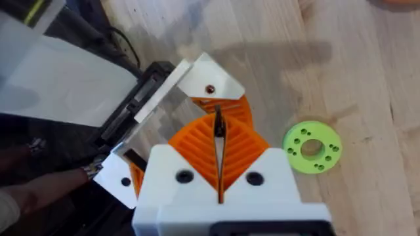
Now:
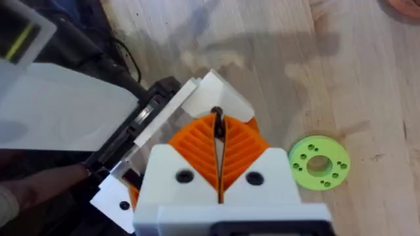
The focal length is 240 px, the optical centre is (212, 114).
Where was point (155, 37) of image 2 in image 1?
[152, 31]
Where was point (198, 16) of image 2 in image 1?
[192, 10]
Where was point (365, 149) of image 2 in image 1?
[356, 132]
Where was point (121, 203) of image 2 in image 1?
[122, 180]
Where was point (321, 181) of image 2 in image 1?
[315, 165]
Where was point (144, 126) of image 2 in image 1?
[143, 103]
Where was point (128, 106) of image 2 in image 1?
[127, 84]
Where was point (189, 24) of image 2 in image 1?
[184, 18]
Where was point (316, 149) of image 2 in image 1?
[309, 133]
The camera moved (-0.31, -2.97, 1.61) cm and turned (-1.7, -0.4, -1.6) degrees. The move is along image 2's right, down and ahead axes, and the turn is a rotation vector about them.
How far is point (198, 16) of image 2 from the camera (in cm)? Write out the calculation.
In image 1: (192, 10)
Lens distortion: small
With the camera's turn undone = (192, 10) rotated by (1.7, 0.4, 1.6) degrees = (196, 1)
Parallax in y = 1 - 16 = -15 px
Pixels from centre = 1 - 114 = -113 px
Depth = (focal length * move down - pixels from centre * move ahead) / parallax = (240 * (-2.97) - (-113) * 1.61) / (-15) = (-712.8 - (-181.93)) / (-15) = -530.87 / (-15) = 35.4 cm
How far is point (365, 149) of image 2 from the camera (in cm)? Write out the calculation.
In image 1: (356, 132)
Lens distortion: small
With the camera's turn undone = (356, 132) rotated by (1.7, 0.4, 1.6) degrees = (358, 129)
Parallax in y = 129 - 149 = -20 px
Pixels from centre = 129 - 114 = 15 px
Depth = (focal length * move down - pixels from centre * move ahead) / parallax = (240 * (-2.97) - 15 * 1.61) / (-20) = (-712.8 - 24.15) / (-20) = -736.95 / (-20) = 36.8 cm
